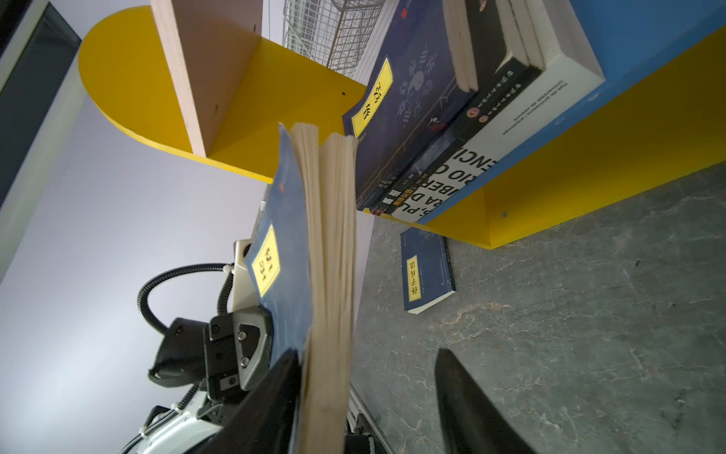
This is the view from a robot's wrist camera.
fingertips to the blue board near (639,33) under 52 cm? (yes/no) -> Yes
fingertips to the navy book near (427,273) under 20 cm? (yes/no) -> No
